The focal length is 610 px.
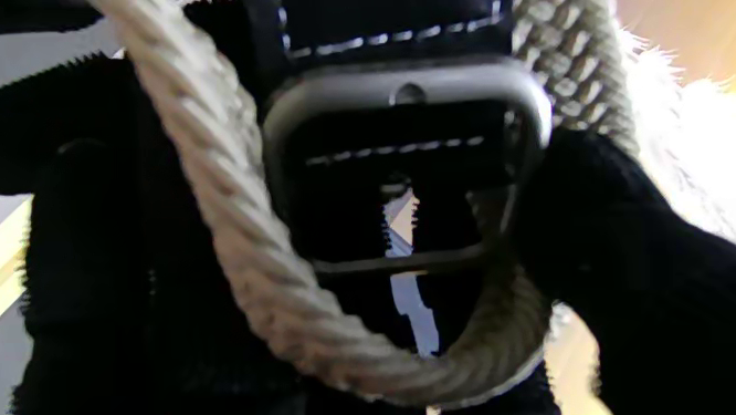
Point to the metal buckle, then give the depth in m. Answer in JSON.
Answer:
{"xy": [408, 163], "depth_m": 0.090}

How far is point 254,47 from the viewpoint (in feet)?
0.273

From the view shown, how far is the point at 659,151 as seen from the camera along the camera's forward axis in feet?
1.806

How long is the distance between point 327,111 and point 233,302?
29 millimetres

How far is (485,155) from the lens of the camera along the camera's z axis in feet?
0.299

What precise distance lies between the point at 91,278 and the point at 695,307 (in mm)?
82

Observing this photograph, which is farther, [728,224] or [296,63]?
[728,224]

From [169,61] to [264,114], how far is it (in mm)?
15

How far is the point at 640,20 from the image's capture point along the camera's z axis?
589mm

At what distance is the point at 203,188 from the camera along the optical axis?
78 mm

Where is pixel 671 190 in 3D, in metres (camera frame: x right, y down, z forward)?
(0.270, -0.014, 0.543)

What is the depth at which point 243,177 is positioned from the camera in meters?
0.078

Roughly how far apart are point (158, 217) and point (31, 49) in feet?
1.223

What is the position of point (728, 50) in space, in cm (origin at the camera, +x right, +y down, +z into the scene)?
(36.9, -16.0, 62.8)

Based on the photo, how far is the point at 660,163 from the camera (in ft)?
1.797

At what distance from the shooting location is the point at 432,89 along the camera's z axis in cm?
8.5
